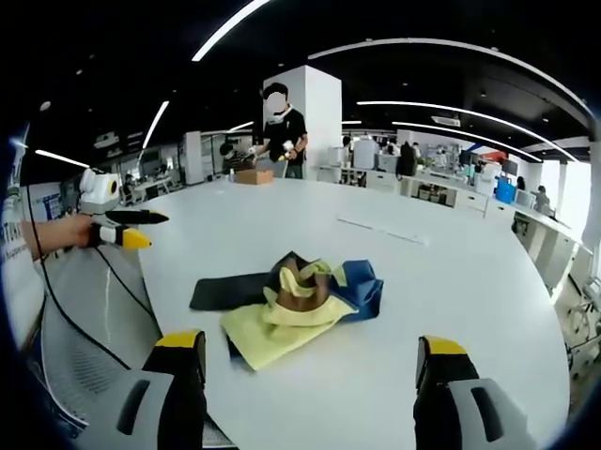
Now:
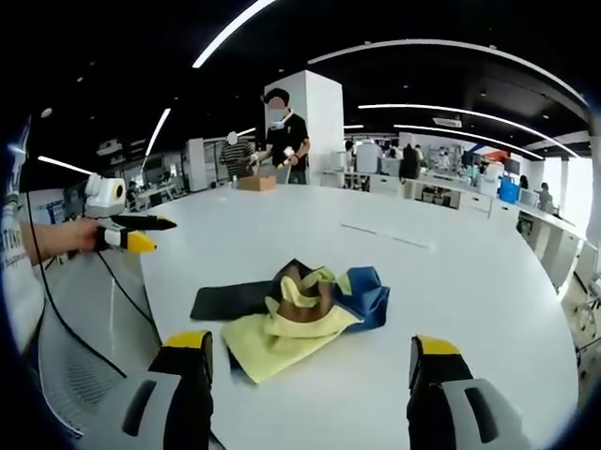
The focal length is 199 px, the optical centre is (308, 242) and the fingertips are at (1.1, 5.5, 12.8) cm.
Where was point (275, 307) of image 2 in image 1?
[273, 296]
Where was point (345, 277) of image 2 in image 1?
[340, 270]
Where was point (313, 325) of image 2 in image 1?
[309, 314]
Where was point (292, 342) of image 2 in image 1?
[289, 330]
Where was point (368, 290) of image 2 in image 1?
[362, 282]
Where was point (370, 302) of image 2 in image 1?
[364, 293]
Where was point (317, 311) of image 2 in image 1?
[314, 301]
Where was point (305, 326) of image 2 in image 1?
[302, 315]
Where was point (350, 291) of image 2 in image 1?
[345, 283]
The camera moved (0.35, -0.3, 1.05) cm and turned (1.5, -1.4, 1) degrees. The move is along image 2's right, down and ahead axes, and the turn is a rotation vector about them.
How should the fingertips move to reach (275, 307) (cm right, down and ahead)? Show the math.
Match in image 1: (273, 296)
Lens distortion: small
Without the rotation = (273, 296) rotated by (-1.5, 1.4, -1) degrees = (279, 302)
Shift in y = 302 - 307 = -5 px, too small to triangulate
Depth by eye ~ 24.3 cm
Right of the camera ~ -4.2 cm
Down from the camera ~ 8.3 cm
Offset = (right, down, depth) - fingertips = (-4.2, 8.3, 24.3) - (1.1, 5.5, 12.8) = (-5.3, 2.8, 11.5) cm
Between the fingers? no
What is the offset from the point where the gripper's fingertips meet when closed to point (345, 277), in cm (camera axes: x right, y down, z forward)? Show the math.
Match in image 1: (340, 270)
Lens distortion: small
Without the rotation = (340, 270) rotated by (-1.5, 1.4, -1) degrees = (346, 275)
Shift in y = 275 - 277 = -2 px, too small to triangulate
Depth by eye ~ 27.8 cm
Right of the camera ~ 5.3 cm
Down from the camera ~ 5.1 cm
Offset = (right, down, depth) - fingertips = (5.3, 5.1, 27.8) - (1.1, 5.5, 12.8) = (4.2, -0.4, 15.0) cm
Between the fingers? no
